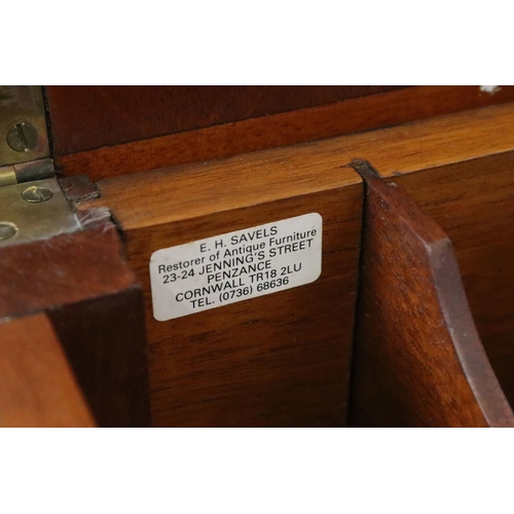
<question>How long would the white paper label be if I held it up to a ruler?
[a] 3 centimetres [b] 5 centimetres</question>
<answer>[b] 5 centimetres</answer>
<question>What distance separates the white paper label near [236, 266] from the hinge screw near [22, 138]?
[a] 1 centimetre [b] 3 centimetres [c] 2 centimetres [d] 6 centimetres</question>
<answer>[d] 6 centimetres</answer>
